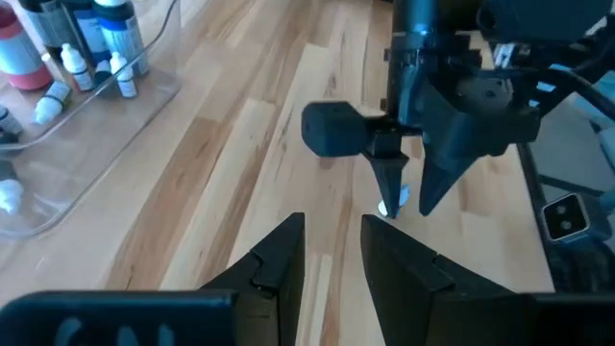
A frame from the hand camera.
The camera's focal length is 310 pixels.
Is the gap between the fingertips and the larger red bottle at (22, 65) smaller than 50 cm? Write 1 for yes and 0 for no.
1
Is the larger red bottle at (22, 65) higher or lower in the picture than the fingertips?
higher
